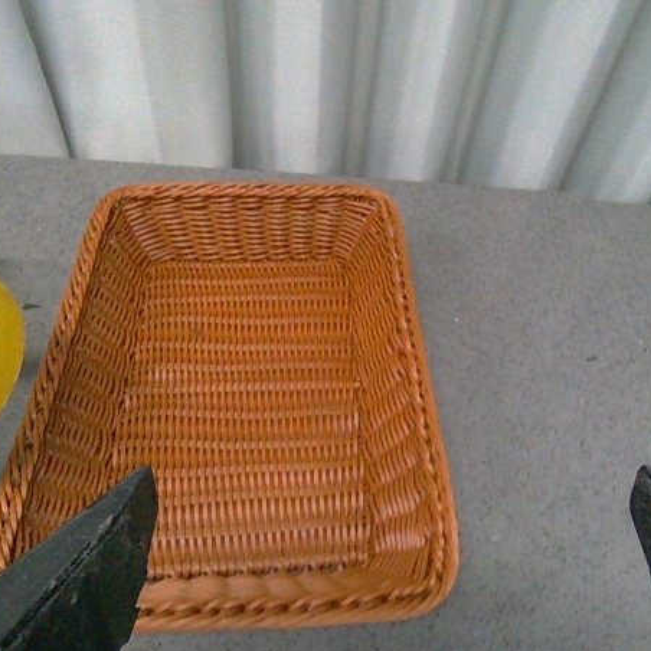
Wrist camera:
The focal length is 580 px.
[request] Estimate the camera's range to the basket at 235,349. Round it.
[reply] It's about 0.44 meters away.
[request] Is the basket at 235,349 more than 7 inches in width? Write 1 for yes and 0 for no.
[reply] 1
